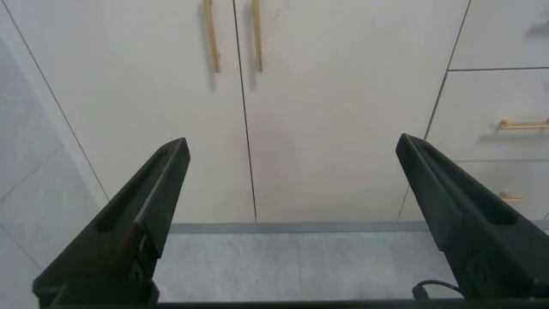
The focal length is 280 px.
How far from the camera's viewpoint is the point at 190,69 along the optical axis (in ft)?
1.792

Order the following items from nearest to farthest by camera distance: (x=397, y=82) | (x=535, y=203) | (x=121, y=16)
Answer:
(x=121, y=16) < (x=397, y=82) < (x=535, y=203)

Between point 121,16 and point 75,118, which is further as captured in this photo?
point 75,118

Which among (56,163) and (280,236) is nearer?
(56,163)

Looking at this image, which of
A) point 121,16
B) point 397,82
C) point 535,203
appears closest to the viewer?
point 121,16

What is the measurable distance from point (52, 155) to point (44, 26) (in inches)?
10.63

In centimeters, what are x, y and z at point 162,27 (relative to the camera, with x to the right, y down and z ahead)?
(-20.4, -23.3, 50.1)

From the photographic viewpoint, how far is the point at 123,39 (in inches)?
20.15

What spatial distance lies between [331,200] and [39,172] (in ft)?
2.230

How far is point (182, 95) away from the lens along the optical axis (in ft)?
1.902

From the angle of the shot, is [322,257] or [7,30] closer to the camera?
[7,30]

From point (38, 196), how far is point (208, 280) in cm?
45.4

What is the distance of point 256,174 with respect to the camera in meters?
0.708

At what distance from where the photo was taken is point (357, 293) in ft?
2.449

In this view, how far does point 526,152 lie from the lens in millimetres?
671

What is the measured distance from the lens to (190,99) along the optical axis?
1.916ft

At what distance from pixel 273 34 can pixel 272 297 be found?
2.097 feet

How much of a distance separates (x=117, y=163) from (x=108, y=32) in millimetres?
311

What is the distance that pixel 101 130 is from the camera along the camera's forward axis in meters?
0.627

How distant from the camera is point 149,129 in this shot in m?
0.626

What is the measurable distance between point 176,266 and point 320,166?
514 mm

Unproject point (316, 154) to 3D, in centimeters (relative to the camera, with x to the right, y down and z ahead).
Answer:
(9.7, -0.8, 67.2)

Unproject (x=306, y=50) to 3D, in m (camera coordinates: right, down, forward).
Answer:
(0.057, -0.202, 0.526)
